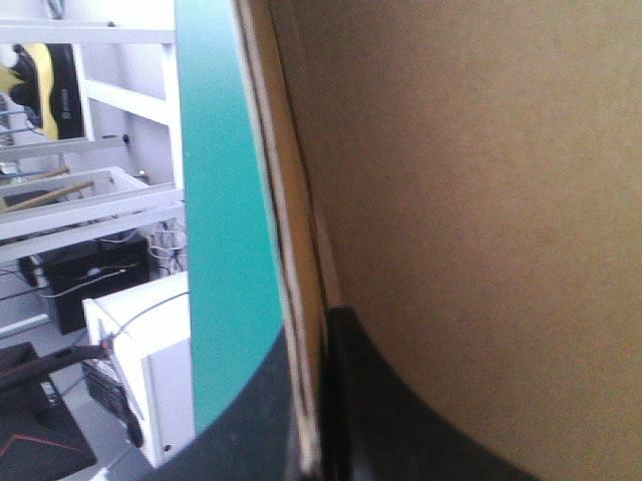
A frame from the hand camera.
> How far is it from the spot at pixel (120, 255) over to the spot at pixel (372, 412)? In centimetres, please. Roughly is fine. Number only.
207
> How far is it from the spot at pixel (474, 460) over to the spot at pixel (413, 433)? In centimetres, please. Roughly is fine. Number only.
1
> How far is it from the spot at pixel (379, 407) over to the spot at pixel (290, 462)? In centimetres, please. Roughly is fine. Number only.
2
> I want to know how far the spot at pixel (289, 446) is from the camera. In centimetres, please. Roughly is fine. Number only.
7
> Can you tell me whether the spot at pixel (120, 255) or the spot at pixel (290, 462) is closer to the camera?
spot at pixel (290, 462)
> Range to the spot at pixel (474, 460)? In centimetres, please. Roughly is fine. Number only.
6
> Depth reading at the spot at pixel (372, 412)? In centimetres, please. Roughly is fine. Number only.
7
